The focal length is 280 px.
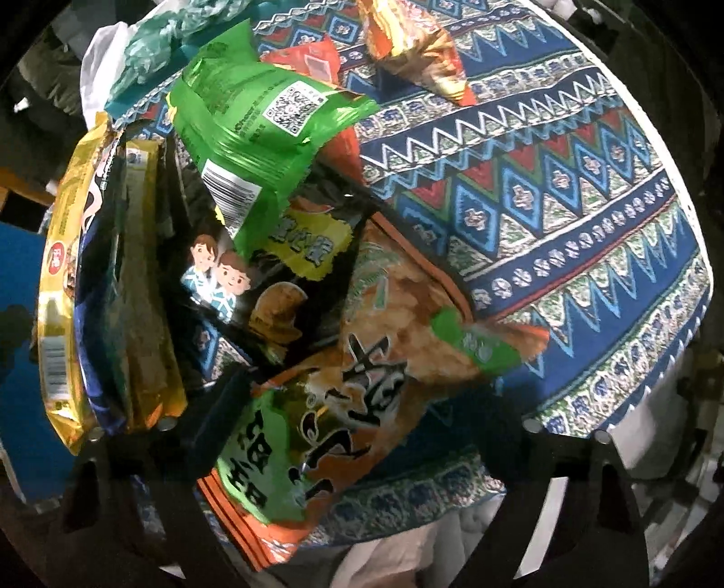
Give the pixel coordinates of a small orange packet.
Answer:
(416, 50)

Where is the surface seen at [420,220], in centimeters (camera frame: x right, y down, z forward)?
(3.8, -3.9, 14.4)

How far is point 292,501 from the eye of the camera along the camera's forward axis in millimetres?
71

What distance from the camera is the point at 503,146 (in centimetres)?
13.9

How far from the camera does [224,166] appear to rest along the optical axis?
8.4cm

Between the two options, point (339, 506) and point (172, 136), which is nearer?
point (339, 506)

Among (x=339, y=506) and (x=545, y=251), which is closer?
(x=339, y=506)

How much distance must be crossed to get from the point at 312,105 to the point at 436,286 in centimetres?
6.7

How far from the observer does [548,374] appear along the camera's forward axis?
0.355ft

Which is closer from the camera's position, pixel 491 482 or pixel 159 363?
pixel 491 482

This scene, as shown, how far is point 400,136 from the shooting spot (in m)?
0.154

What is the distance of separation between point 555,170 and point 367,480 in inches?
8.14

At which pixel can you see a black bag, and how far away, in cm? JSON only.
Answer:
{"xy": [254, 281], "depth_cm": 11.7}

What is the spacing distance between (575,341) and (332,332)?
12.7cm

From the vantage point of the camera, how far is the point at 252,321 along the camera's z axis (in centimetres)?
11.7

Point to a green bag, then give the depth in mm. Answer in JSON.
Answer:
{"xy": [263, 118], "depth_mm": 72}

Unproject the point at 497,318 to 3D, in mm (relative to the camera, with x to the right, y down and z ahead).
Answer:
(73, 13, 125)

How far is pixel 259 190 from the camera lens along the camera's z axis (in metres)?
0.090

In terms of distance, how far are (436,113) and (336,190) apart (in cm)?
10.2

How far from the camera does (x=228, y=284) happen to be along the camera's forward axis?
0.389 feet
